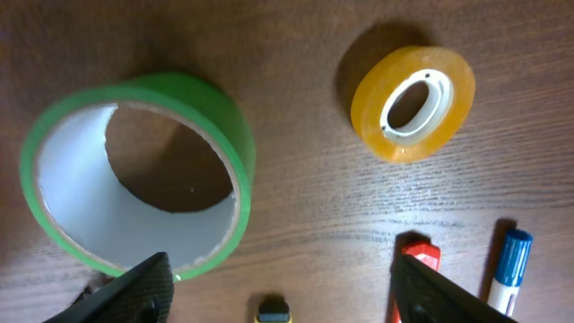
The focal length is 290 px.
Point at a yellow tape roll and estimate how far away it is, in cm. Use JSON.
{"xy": [433, 66], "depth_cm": 13.3}
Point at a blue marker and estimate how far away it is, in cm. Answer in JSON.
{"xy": [511, 266], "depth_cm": 19.2}
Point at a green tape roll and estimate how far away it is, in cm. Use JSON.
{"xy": [102, 224], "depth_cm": 14.1}
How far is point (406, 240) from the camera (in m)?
0.194
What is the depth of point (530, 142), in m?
0.171
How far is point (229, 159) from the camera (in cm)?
11.1
